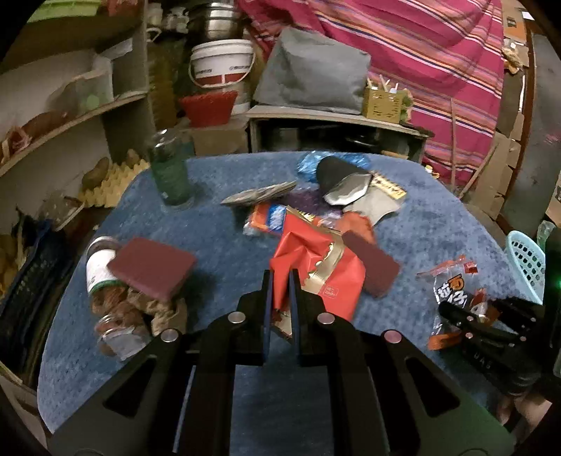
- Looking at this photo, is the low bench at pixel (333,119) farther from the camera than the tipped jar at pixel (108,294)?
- Yes.
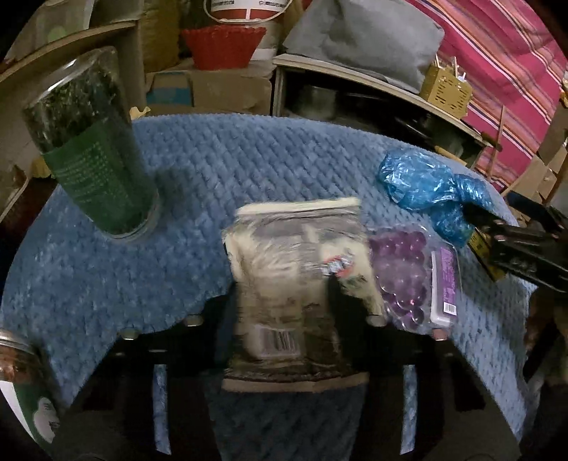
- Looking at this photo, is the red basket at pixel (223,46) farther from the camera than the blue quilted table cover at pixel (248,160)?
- Yes.
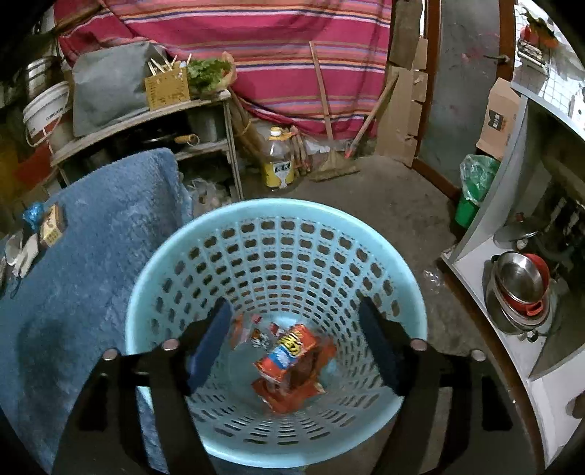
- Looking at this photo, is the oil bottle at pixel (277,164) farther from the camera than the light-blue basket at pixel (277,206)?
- Yes.
